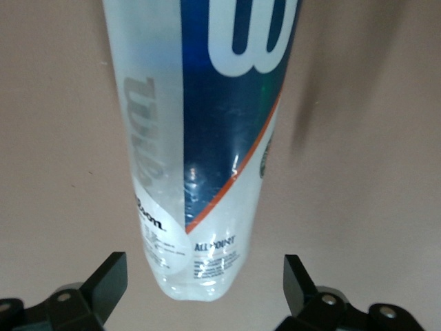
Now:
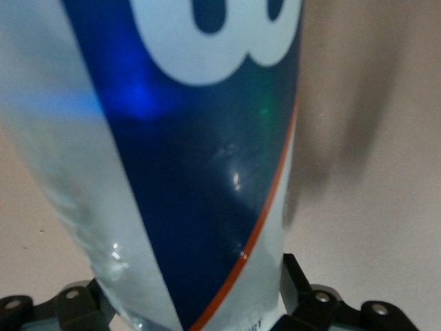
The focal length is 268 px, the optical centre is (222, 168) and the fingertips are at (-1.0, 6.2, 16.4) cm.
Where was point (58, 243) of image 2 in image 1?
[101, 184]
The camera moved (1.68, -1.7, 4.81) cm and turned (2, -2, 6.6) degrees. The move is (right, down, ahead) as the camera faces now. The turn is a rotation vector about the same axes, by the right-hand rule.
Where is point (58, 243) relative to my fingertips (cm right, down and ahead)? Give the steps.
Same point in image 1: (101, 184)
Lens distortion: small
With the camera's turn undone = (101, 184) rotated by (-2, 2, -6.6) degrees = (115, 206)
Parallax in x = 115 - 58 = 57 px
Pixels from centre = 115 - 222 = -107 px
Depth = (focal length * move right - pixels from centre * move ahead) / parallax = (268 * 1.68 - (-107) * 4.81) / 57 = (450.24 - (-514.67)) / 57 = 964.91 / 57 = 16.9 cm
Right of the camera: about -10.5 cm
Down from the camera: about 4.8 cm
From the fingertips = (right, down, depth) - fingertips = (-10.5, 4.8, 16.9) - (-1.0, 6.2, 16.4) = (-9.5, -1.4, 0.5) cm
Between the fingers? no
